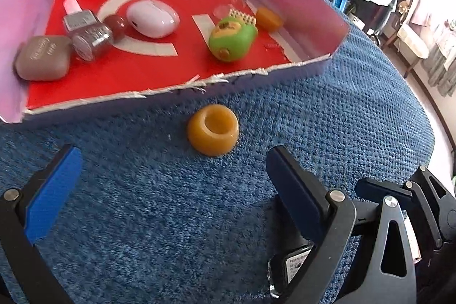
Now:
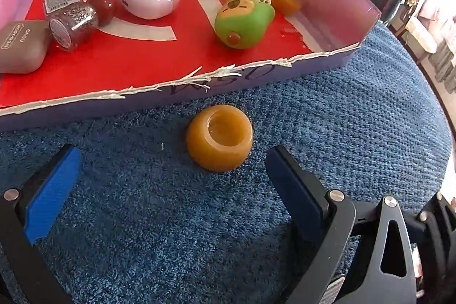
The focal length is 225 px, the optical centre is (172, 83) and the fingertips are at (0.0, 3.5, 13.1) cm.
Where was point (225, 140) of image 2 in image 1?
[218, 131]
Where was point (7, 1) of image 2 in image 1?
[27, 18]
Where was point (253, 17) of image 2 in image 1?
[239, 36]
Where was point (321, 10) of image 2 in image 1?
[301, 26]
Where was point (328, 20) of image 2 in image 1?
[307, 35]
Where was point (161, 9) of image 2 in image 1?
[164, 29]
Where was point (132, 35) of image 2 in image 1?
[141, 51]
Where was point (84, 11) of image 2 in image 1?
[102, 30]
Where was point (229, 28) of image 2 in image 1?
[220, 45]
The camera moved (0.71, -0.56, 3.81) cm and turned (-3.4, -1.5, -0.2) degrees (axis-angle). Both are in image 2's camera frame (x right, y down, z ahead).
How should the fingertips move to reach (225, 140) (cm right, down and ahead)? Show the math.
Match in image 1: (218, 131)
Lens distortion: small
Corrected for the turn = (218, 131) rotated by (3.4, 1.5, 0.2) degrees = (223, 118)
Disparity in y = 118 − 140 = -22 px
Pixels from centre = 118 − 83 = 35 px
Depth = (focal length × move down − pixels from centre × move ahead) ÷ disparity = (225 × (-0.56) − 35 × 3.81) ÷ (-22) = (-126 − 133.35) ÷ (-22) = -259.35 ÷ (-22) = 11.8 cm
Right of the camera ≈ 2.9 cm
Down from the camera ≈ 3.1 cm
From the fingertips = (right, down, depth) − fingertips = (2.9, 3.1, 11.8) − (0.0, 3.5, 13.1) = (2.9, -0.4, -1.3) cm
Between the fingers? maybe
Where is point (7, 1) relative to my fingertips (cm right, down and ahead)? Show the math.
Match in image 1: (27, 18)
Lens distortion: too large to triangulate
Estimated depth ≈ 16.4 cm
Right of the camera ≈ -16.1 cm
Down from the camera ≈ -8.0 cm
From the fingertips = (right, down, depth) − fingertips = (-16.1, -8.0, 16.4) − (0.0, 3.5, 13.1) = (-16.1, -11.5, 3.3) cm
Between the fingers? no
